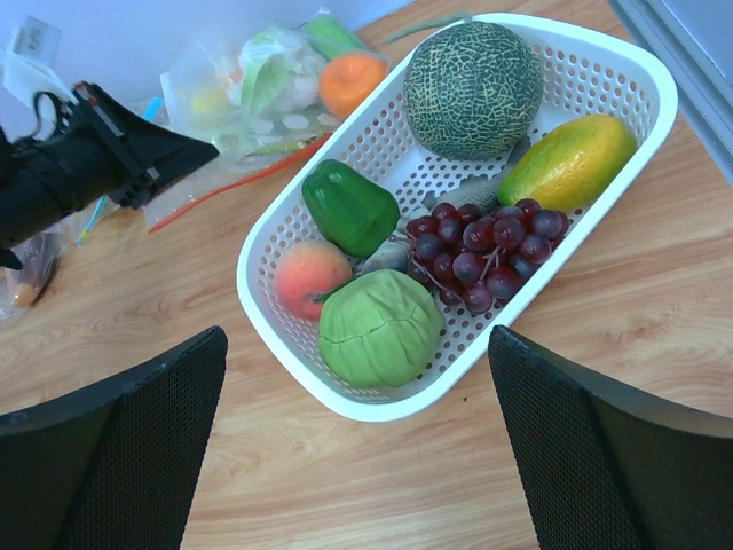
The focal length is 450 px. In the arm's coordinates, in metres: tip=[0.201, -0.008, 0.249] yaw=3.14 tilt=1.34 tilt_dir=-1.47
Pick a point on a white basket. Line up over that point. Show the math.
White basket: pixel (597, 73)
Spot straight below the gripper: (482, 423)
Error right in the picture: about 0.136 m
Error up in the picture: about 0.255 m
Picture right, in the arm's axes = (cos(yaw), sin(yaw)) = (cos(3.14), sin(3.14)) = (-1.000, 0.002)
Picture up, in the arm's axes = (-sin(yaw), cos(yaw)) = (-0.002, -1.000)
Move = error right * picture right + error up * picture up = 0.136 * (-1.000, 0.002) + 0.255 * (-0.002, -1.000) = (-0.137, -0.255) m
Goal = tip + move = (0.201, -0.008) + (-0.137, -0.255) = (0.064, -0.263) m
Length of the move = sqrt((-0.137)^2 + (-0.255)^2) = 0.289 m
Lined up before the move (within 0.02 m)? 0.289 >= 0.02, so no
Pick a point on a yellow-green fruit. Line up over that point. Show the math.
Yellow-green fruit: pixel (566, 171)
Spot straight below the gripper: (482, 423)
Error right in the picture: about 0.095 m
Error up in the picture: about 0.171 m
Picture right, in the arm's axes = (cos(yaw), sin(yaw)) = (cos(3.14), sin(3.14)) = (-1.000, 0.002)
Picture up, in the arm's axes = (-sin(yaw), cos(yaw)) = (-0.002, -1.000)
Move = error right * picture right + error up * picture up = 0.095 * (-1.000, 0.002) + 0.171 * (-0.002, -1.000) = (-0.095, -0.171) m
Goal = tip + move = (0.201, -0.008) + (-0.095, -0.171) = (0.106, -0.179) m
Length of the move = sqrt((-0.095)^2 + (-0.171)^2) = 0.196 m
Lined up before the move (within 0.02 m)? 0.196 >= 0.02, so no
